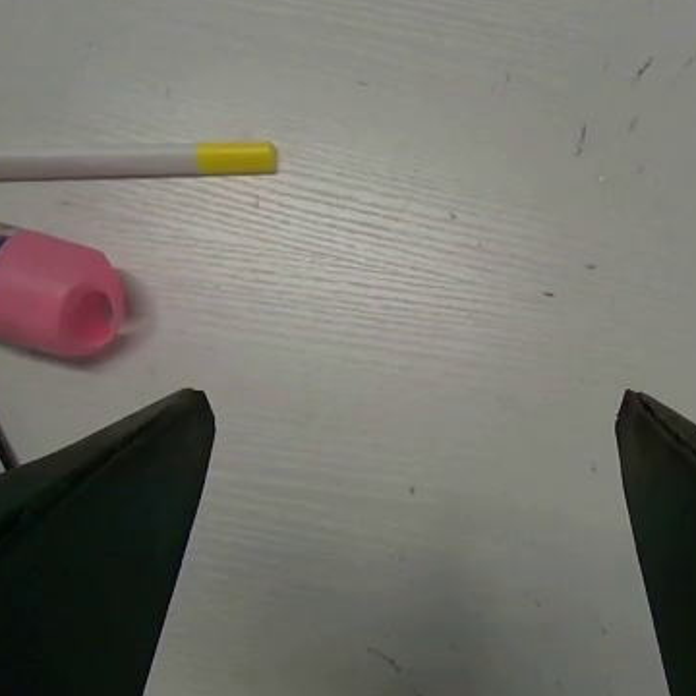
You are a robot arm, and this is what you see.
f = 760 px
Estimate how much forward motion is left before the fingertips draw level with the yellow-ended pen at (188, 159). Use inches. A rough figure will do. 6 inches
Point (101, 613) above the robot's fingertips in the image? no
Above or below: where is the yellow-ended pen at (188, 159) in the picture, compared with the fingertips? above
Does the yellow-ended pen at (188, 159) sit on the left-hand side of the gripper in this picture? yes
